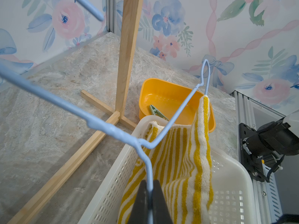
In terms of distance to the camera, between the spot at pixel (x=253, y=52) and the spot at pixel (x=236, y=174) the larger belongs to the spot at pixel (x=253, y=52).
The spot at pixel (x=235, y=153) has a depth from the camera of forty-three centimetres.
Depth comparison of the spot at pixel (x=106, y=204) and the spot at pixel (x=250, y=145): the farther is the spot at pixel (x=250, y=145).
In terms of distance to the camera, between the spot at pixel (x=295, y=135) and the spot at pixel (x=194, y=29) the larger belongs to the spot at pixel (x=194, y=29).
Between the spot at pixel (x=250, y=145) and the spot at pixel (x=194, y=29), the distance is forty-nine centimetres.
